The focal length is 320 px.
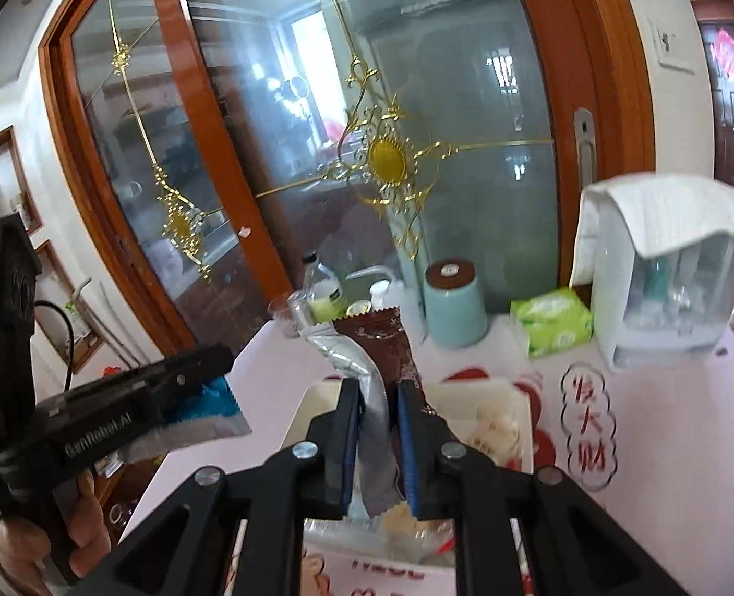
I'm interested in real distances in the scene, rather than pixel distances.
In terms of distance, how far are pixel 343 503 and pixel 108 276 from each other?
156.3cm

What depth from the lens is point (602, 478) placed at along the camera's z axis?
275 millimetres

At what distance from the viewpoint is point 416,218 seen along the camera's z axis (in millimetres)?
580

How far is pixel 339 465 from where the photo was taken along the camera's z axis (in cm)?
7.1

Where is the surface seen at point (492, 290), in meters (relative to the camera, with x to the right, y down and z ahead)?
(0.259, -0.017, 0.622)

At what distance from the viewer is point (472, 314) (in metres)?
0.527

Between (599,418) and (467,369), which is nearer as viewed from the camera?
(599,418)

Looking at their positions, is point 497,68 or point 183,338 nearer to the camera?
point 497,68

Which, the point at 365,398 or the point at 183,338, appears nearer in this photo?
the point at 365,398

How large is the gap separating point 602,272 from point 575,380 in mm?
176

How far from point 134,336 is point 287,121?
1.346 metres

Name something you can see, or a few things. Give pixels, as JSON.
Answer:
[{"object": "brown snack pack", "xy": [381, 349]}]

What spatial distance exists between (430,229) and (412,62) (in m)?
0.312

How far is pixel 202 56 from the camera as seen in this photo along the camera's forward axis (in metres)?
0.456

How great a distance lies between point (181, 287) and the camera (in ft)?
3.537

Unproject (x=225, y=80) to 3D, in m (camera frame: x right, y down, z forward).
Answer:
(-0.295, -0.449, 0.498)

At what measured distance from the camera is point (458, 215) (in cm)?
55.3

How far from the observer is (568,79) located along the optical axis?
33.0cm
